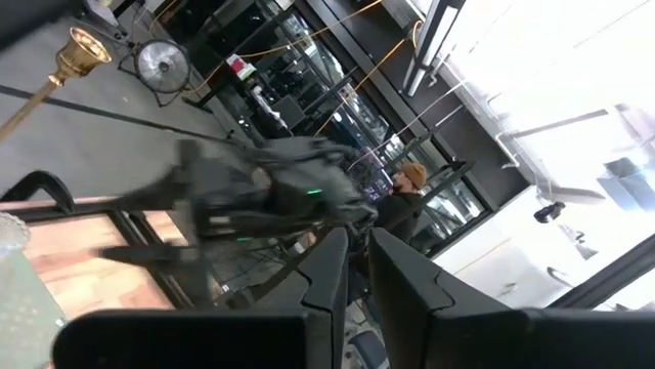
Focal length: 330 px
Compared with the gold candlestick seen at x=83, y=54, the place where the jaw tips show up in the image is lower.
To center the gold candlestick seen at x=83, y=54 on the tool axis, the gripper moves 0.193 m left and 0.065 m up.
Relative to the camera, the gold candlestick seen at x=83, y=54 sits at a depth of 0.242 m.
